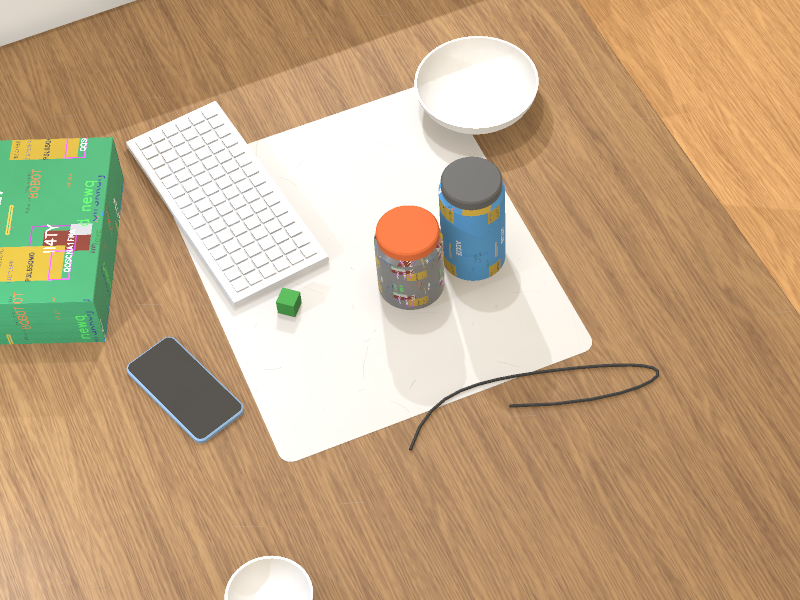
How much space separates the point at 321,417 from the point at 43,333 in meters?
0.35

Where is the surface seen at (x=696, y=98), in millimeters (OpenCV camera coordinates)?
(532, -361, 3397)

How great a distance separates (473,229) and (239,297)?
298 millimetres

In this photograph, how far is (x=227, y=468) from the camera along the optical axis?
7.048 ft

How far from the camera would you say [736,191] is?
3268mm

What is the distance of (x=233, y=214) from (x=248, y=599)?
0.52m

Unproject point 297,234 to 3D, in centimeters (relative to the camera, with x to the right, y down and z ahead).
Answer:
(-12.6, -8.0, 232.1)

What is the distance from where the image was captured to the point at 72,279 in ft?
7.25

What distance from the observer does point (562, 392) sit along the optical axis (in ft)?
7.17

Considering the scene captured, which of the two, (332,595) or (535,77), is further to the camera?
(535,77)

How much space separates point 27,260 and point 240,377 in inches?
11.30

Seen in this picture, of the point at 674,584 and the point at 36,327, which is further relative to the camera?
the point at 36,327

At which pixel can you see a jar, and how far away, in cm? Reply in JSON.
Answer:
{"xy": [472, 218], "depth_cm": 218.0}

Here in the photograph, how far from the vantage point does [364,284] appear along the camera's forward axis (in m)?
2.29

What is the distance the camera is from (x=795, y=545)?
205.6 cm

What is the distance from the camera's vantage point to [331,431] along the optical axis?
2.17 m

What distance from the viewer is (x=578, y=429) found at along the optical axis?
7.073ft

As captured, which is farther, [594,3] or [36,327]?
[594,3]
